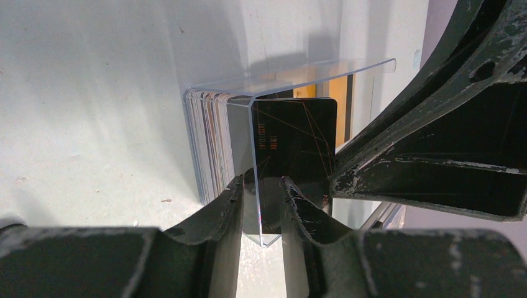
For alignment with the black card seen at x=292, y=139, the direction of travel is right.
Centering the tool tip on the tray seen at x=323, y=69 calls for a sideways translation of six centimetres right.
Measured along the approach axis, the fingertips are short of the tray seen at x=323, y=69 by fourteen centimetres.
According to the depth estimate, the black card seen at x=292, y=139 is fourteen centimetres from the camera.
